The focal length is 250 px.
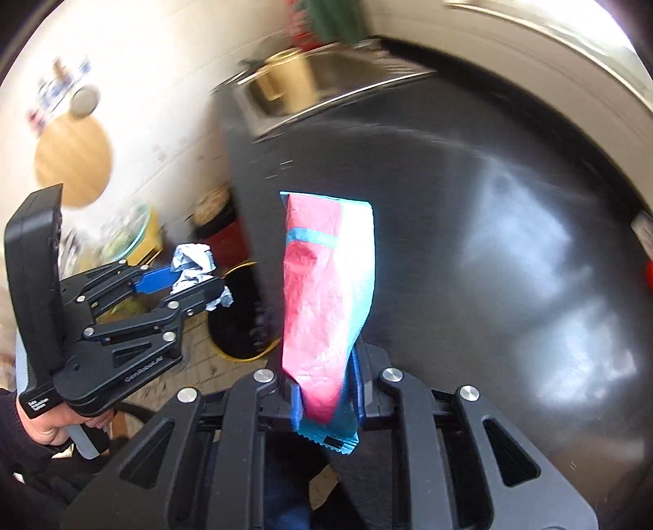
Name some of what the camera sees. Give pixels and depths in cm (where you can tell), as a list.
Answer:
- metal sink [341,76]: 53.8 cm
- paper ball [191,261]: 17.9 cm
- round wooden board [73,159]

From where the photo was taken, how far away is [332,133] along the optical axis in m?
0.34

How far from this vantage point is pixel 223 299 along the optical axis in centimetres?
18.2

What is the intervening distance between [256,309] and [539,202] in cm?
72.8

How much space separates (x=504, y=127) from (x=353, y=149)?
0.24 m

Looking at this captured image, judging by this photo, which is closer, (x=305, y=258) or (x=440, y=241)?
(x=305, y=258)

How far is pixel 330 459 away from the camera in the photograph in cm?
16.5

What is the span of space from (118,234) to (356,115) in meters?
1.04

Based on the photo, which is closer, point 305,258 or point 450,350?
point 305,258

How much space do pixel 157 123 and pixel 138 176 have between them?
10.96 inches

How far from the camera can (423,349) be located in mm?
187

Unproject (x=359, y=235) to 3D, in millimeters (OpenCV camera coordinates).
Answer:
(13, -13, 99)

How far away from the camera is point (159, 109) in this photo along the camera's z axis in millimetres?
690

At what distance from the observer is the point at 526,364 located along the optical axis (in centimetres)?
15.2

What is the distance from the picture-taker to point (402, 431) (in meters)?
0.05

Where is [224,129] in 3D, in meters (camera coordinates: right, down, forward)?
(-0.233, -0.313, 0.468)

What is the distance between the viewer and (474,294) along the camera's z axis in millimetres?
193

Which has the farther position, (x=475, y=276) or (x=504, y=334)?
(x=475, y=276)
